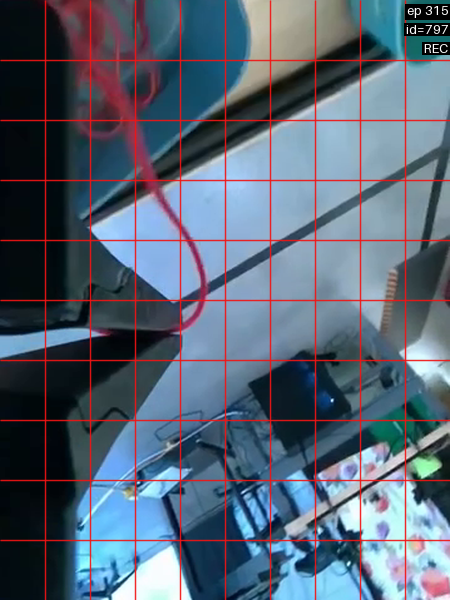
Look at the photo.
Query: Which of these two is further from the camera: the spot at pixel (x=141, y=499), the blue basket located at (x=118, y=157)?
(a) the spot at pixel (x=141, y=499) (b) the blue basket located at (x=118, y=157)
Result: (a)
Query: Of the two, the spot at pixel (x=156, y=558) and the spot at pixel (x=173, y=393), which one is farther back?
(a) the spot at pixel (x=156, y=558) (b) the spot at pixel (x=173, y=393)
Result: (a)
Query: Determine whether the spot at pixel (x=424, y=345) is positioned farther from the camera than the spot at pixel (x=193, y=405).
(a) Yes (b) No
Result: (a)
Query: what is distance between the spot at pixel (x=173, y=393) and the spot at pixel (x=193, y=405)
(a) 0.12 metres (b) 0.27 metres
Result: (b)
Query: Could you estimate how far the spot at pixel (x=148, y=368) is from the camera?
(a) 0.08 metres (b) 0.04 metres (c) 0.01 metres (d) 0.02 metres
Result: (a)
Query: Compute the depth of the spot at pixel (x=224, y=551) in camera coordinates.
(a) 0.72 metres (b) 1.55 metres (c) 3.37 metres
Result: (c)
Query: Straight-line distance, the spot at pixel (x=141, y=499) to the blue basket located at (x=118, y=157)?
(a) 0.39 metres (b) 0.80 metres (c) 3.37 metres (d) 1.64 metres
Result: (c)
